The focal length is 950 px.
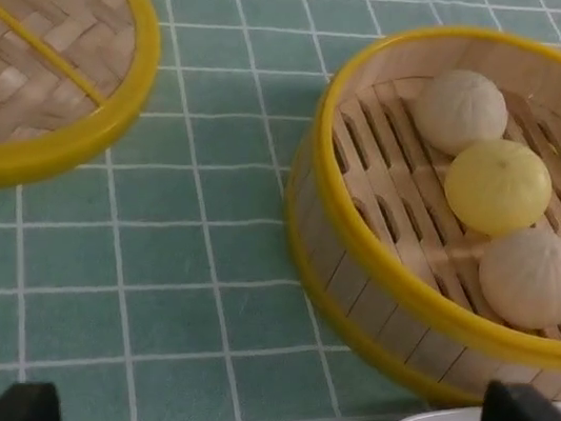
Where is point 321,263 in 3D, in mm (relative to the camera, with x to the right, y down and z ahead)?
(20, 26, 474)

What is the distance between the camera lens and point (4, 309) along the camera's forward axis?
445mm

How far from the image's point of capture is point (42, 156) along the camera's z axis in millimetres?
488

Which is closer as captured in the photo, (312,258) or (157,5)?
(312,258)

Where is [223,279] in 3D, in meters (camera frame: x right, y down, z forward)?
(-0.029, 0.035, 0.486)

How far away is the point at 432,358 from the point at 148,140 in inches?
7.80

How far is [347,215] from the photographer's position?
0.45 m

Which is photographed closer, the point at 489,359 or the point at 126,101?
the point at 489,359

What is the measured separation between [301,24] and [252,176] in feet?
0.47

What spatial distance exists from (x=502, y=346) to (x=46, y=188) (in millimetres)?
242

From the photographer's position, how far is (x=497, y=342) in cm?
43.2

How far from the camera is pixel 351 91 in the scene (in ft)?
1.78

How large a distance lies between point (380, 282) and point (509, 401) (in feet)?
1.10

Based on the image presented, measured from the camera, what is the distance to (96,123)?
0.51m

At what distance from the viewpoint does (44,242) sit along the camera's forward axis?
0.47 m

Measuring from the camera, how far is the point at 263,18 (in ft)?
2.04

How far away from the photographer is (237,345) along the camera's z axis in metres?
0.46

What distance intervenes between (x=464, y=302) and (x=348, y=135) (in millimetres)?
116

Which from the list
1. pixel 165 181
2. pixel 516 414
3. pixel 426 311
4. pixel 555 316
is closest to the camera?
pixel 516 414

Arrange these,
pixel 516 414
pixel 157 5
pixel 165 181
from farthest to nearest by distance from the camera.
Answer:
pixel 157 5, pixel 165 181, pixel 516 414

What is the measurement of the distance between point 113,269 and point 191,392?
0.08 m

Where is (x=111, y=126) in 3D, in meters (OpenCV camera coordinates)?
(-0.092, -0.045, 0.511)
